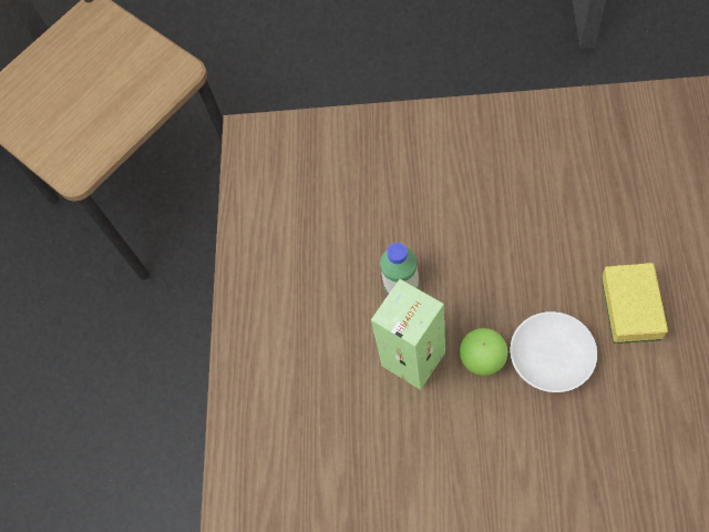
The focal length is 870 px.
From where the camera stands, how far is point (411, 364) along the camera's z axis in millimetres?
1254

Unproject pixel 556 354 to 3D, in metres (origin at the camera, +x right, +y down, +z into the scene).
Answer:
(0.312, 0.136, 1.346)

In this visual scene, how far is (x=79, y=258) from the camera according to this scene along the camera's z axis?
2330 millimetres

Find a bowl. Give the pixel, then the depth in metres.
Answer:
[553, 351], 1.348 metres

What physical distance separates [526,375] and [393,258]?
269mm

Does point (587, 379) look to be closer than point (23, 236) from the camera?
Yes

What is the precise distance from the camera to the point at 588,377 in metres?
1.301

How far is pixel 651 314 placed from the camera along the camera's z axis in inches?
52.01

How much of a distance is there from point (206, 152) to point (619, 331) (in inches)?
56.87

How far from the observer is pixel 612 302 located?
1.337 meters

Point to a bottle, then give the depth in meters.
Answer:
(399, 266), 1.326 meters

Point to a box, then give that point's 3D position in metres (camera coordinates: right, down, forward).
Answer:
(410,334), at (0.076, 0.092, 1.176)

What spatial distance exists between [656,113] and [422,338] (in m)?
0.651

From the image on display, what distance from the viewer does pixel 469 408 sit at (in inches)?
52.31

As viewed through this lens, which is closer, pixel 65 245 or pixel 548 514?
pixel 548 514

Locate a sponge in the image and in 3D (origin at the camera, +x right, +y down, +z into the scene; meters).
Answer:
[634,304], at (0.425, 0.058, 1.331)

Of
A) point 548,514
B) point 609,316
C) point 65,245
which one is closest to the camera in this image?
point 548,514

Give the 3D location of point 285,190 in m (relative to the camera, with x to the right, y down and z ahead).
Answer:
(-0.122, -0.134, 1.527)

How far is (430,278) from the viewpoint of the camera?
4.680ft

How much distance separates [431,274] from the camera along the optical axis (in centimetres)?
143.0

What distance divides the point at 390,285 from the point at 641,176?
0.470 m
